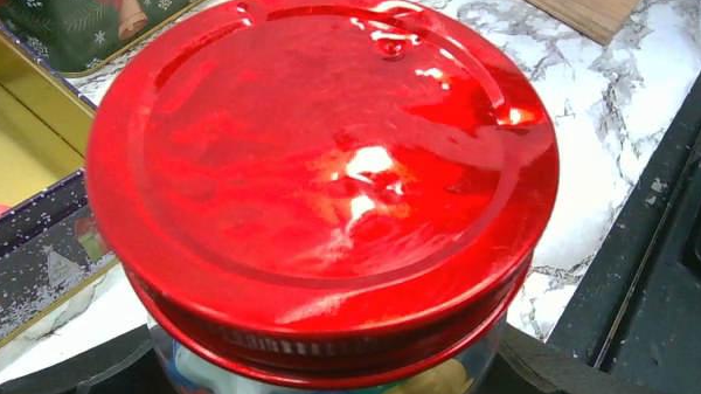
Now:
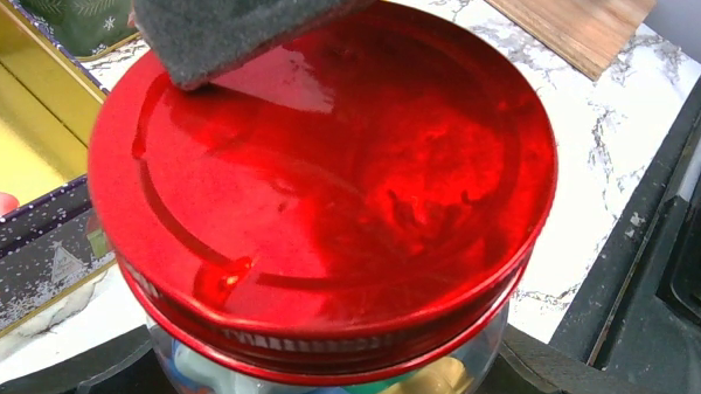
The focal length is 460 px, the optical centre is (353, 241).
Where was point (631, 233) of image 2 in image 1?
[652, 200]
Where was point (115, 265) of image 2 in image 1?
[115, 266]
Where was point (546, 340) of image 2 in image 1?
[557, 315]
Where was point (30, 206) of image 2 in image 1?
[12, 212]
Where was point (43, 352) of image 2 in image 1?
[48, 353]
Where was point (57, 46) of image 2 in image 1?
[38, 60]
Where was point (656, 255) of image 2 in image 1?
[678, 220]
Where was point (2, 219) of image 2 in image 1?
out of view
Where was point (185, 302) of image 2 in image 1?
on the gripper
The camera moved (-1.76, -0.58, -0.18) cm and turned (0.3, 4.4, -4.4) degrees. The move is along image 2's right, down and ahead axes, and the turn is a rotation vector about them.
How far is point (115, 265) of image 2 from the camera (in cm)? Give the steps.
Same point in image 1: (115, 266)
Lens distortion: small
Corrected for the turn = (115, 266) rotated by (-0.3, -4.4, 4.4) degrees = (67, 249)
Shift in x = 67 − 115 = -48 px
Pixels from centre = 67 − 353 = -286 px
Depth = (focal length × move right − pixels from centre × move ahead) / shift = (460 × (-1.76) − (-286) × (-0.18)) / (-48) = (-809.6 − 51.48) / (-48) = -861.08 / (-48) = 17.9 cm
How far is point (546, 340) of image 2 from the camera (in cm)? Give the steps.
Same point in image 1: (557, 315)
Lens distortion: small
Corrected for the turn = (557, 315) rotated by (-0.3, -4.4, 4.4) degrees = (510, 329)
Shift in x = 510 − 546 = -36 px
Pixels from centre = 510 − 353 = 157 px
Depth = (focal length × move right − pixels from centre × move ahead) / shift = (460 × (-1.76) − 157 × (-0.18)) / (-36) = (-809.6 − (-28.26)) / (-36) = -781.34 / (-36) = 21.7 cm
